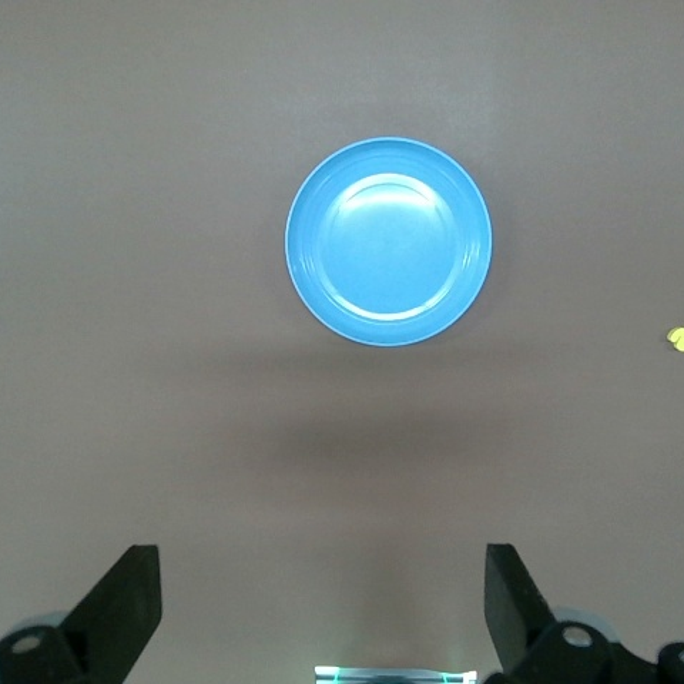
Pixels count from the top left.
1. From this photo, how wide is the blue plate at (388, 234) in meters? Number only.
0.196
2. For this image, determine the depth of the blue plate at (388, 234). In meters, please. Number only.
0.544
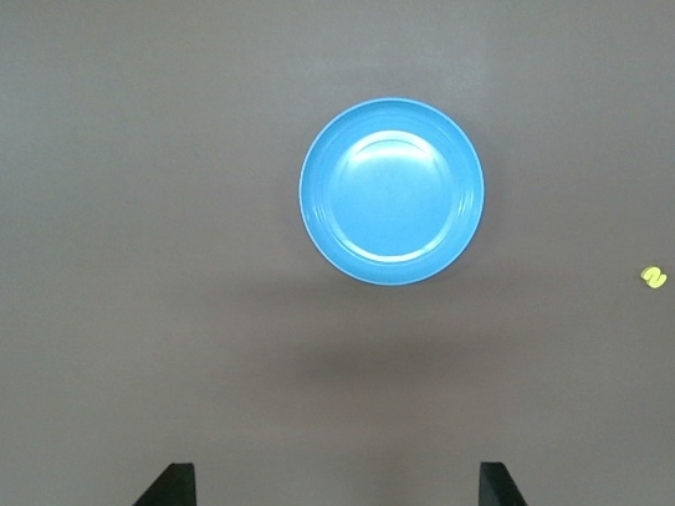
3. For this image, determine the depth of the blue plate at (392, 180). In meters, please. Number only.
0.529
